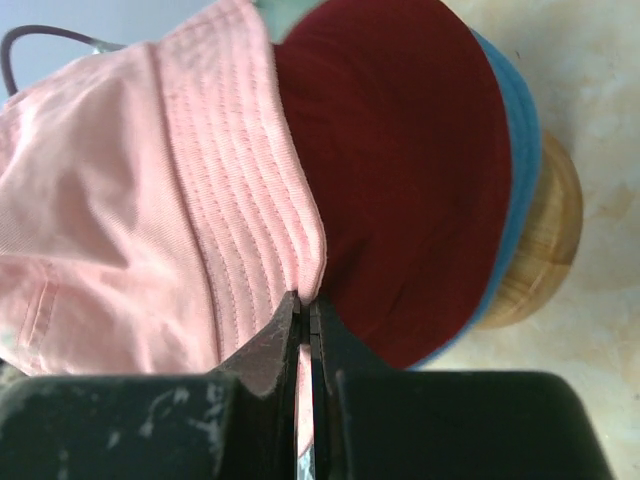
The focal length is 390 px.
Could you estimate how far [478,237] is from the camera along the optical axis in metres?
0.185

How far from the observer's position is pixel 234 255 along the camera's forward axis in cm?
15.6

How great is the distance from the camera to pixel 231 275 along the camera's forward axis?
0.517 feet

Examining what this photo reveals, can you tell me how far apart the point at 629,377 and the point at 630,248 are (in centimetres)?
6.5

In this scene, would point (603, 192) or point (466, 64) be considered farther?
point (603, 192)

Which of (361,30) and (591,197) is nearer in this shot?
(361,30)

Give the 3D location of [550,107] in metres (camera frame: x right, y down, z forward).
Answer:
(0.145, -0.085, 0.243)

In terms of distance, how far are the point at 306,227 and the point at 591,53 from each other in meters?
0.209

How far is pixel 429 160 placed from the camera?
185mm

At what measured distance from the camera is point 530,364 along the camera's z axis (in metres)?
0.244

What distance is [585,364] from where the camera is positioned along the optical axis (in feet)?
0.706

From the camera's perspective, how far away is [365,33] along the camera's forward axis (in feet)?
0.599

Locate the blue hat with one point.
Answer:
(520, 150)

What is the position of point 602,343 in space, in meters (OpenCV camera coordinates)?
(0.152, 0.054, 0.208)

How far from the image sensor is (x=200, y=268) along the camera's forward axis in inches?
6.38

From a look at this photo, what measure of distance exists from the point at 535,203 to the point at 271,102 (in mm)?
168

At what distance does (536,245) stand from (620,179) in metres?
0.053

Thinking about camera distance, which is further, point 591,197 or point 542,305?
point 542,305
